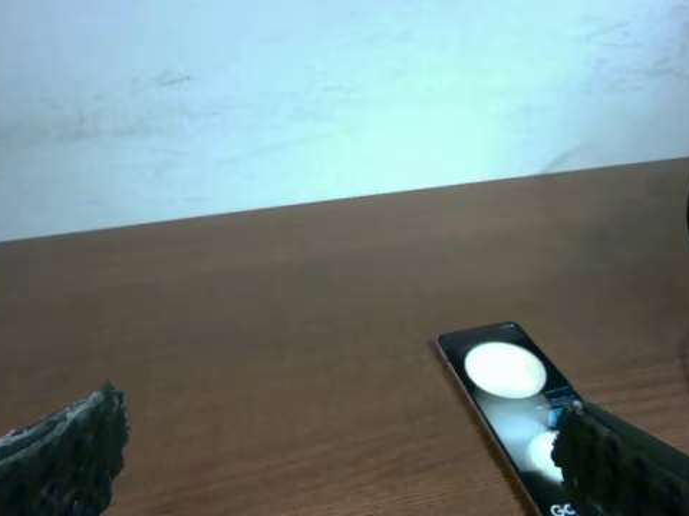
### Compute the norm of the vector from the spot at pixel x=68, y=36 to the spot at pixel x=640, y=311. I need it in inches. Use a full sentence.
The estimated distance from the spot at pixel x=640, y=311 to the spot at pixel x=68, y=36 is 24.3 in.

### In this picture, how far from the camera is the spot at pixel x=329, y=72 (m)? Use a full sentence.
In camera coordinates, the spot at pixel x=329, y=72 has a depth of 0.556 m.

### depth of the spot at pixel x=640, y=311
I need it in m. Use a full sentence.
Looking through the camera, the spot at pixel x=640, y=311 is about 0.393 m away.

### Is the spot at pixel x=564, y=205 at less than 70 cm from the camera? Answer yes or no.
Yes.

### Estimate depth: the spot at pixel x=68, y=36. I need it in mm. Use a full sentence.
In this image, the depth of the spot at pixel x=68, y=36 is roughly 487 mm.

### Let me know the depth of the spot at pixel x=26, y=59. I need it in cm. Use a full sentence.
In camera coordinates, the spot at pixel x=26, y=59 has a depth of 48.9 cm.

